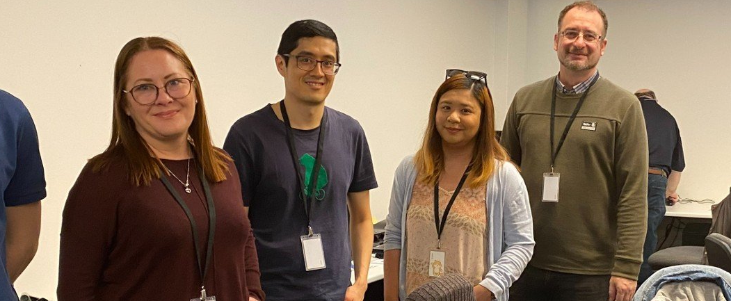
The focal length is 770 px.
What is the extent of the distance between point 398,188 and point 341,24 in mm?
2218

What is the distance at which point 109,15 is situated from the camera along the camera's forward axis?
10.3 ft

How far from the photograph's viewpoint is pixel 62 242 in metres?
1.56

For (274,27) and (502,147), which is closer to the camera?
(502,147)

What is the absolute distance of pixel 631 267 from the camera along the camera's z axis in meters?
2.60

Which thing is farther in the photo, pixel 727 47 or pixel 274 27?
pixel 727 47

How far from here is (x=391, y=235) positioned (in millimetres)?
2456

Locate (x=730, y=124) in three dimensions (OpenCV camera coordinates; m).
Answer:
(2.94, -0.21, 6.13)

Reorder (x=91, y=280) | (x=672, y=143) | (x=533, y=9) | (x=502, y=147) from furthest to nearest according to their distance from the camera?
(x=533, y=9) > (x=672, y=143) > (x=502, y=147) > (x=91, y=280)

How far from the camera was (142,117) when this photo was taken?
168 centimetres

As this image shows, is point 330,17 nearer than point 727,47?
Yes

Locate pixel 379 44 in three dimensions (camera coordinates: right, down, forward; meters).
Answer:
(0.09, -0.67, 4.87)

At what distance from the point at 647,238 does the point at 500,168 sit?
337 centimetres

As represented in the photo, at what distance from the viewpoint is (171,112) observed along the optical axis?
1.68m

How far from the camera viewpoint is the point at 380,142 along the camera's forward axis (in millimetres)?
4979

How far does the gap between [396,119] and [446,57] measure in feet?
2.75

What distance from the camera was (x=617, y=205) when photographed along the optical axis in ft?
8.79

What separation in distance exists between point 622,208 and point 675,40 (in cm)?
417

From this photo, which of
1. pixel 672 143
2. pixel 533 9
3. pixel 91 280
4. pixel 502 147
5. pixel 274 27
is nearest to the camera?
pixel 91 280

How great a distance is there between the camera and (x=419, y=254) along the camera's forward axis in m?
2.36

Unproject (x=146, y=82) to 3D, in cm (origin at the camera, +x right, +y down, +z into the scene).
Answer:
(-47, -15, 166)

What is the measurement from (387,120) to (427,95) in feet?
1.95

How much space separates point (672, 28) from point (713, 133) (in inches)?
36.0
